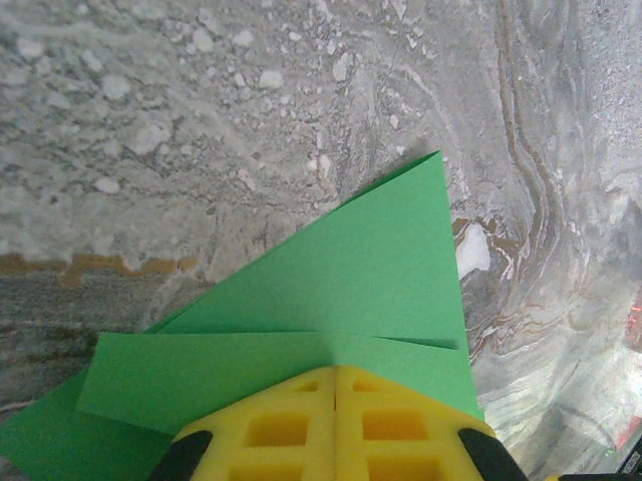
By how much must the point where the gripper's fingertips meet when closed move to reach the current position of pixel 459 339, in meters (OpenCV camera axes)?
(0.038, -0.006, 0.022)

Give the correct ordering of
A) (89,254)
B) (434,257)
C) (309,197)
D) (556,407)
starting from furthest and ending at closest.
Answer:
(556,407)
(434,257)
(309,197)
(89,254)

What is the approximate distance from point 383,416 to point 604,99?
160 millimetres

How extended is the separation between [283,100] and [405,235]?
1.71 inches

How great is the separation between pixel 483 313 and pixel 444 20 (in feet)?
0.300

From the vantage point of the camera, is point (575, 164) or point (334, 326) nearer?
point (334, 326)

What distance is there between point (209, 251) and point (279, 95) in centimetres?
3.0

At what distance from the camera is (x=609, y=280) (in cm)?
21.9

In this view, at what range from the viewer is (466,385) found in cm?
11.7

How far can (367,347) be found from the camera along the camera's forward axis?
0.301 ft

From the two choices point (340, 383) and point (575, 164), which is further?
point (575, 164)

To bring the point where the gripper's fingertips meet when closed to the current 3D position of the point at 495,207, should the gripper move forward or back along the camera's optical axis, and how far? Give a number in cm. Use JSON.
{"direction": "forward", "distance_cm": 3.0}

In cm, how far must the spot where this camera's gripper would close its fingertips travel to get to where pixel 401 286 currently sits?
3.0

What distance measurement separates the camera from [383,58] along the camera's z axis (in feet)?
0.266

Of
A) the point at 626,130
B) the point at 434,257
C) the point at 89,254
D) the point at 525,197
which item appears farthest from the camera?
the point at 626,130

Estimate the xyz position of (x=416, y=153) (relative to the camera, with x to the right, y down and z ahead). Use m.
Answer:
(0.022, -0.021, 0.094)

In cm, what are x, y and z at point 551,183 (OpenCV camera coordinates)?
(8.3, -2.1, 14.4)

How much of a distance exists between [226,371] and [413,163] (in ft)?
0.203

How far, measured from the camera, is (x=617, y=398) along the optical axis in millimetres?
307

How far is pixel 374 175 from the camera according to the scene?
8.7 cm

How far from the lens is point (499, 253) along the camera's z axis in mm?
131

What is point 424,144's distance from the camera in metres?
0.095

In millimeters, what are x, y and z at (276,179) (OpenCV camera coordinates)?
(-9, -11, 72)

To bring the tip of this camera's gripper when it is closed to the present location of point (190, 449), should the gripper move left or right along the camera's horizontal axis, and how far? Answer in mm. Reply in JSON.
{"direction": "left", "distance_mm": 22}

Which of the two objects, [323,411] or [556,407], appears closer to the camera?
[323,411]

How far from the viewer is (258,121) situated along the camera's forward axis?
67 mm
